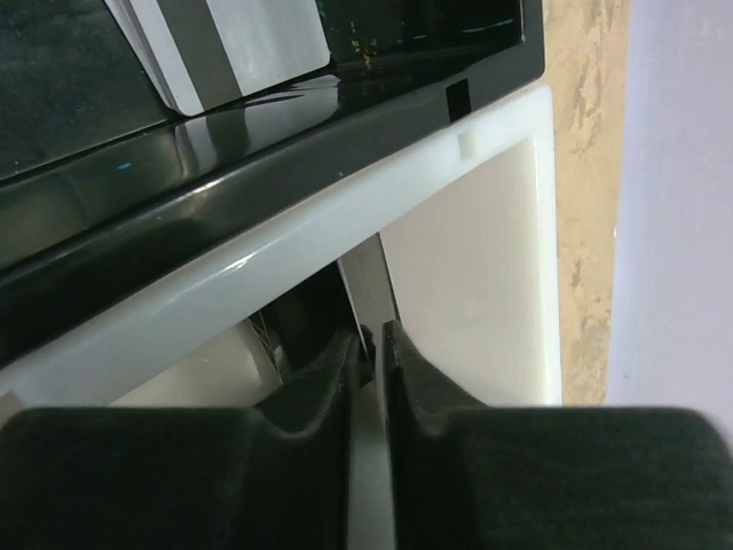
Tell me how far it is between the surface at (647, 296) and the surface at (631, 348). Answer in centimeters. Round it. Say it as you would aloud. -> six centimetres
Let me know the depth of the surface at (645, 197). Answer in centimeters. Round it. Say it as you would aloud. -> thirty-seven centimetres
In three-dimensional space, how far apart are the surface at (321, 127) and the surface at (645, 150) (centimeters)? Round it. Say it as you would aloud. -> thirty-seven centimetres
